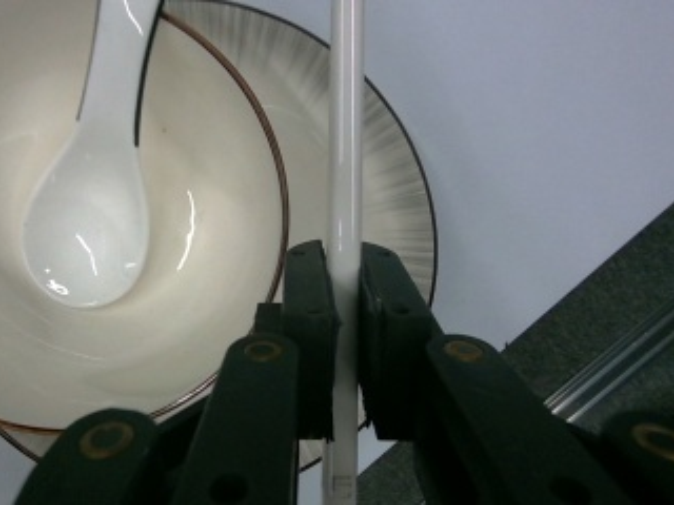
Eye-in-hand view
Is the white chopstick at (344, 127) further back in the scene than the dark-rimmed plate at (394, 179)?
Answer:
no
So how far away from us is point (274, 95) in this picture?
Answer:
167 millimeters
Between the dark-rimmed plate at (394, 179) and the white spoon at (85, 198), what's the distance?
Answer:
109 millimeters
